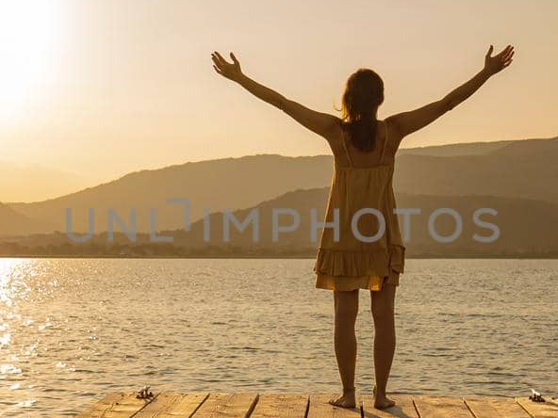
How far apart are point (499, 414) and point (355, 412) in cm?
128

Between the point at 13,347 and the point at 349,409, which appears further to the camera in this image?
the point at 13,347

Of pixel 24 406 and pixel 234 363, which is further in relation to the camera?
pixel 234 363

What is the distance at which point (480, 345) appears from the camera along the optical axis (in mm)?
34951

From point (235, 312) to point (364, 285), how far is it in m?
48.7

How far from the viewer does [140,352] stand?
3283 centimetres

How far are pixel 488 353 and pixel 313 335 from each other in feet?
31.0

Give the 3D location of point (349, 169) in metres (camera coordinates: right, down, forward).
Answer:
(0.56, -0.30, 8.61)

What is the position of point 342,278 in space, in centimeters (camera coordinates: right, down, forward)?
(50, 55, 859)

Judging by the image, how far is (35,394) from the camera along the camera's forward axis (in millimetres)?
22458

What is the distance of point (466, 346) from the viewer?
34.5 meters

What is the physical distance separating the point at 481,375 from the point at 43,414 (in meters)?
11.1

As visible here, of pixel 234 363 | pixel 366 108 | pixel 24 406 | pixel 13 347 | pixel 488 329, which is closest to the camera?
pixel 366 108

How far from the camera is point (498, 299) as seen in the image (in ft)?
229

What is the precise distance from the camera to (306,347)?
34.5m

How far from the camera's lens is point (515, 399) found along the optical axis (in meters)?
10.1

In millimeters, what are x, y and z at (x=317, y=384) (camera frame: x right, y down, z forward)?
(821, 3789, 23302)

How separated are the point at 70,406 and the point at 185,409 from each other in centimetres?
1189

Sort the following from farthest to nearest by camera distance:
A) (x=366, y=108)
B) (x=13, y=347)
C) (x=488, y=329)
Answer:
(x=488, y=329) → (x=13, y=347) → (x=366, y=108)

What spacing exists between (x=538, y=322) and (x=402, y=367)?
874 inches

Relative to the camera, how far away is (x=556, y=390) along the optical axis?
23.2 m

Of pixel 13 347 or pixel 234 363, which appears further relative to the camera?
pixel 13 347

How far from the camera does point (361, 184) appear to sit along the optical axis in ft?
28.0
